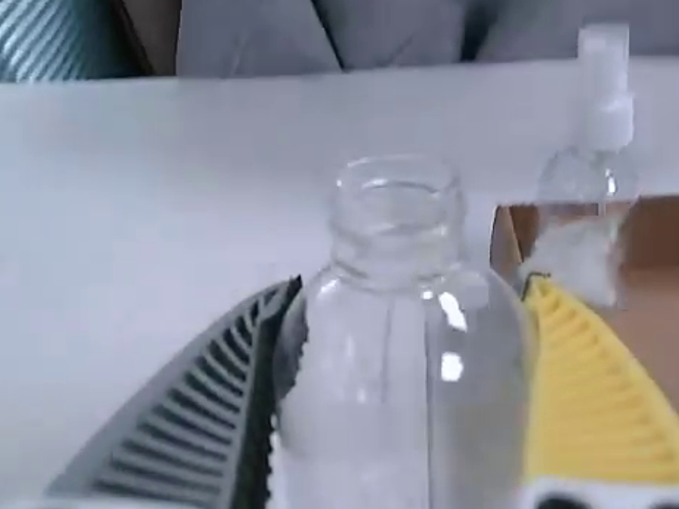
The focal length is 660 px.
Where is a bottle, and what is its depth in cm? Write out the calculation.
Pixel: (587, 189)
Opposite edges: (555, 154), (636, 171)
Size in pixels = √((636 − 555)² + (171 − 154)²) = 83 px
Real size ≈ 3.3 cm
Depth = focal length × real size ÷ size in pixels = 660 × 3.3 ÷ 83 = 26.2 cm
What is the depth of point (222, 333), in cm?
10.7
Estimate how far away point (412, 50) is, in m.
0.486
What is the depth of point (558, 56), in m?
0.466
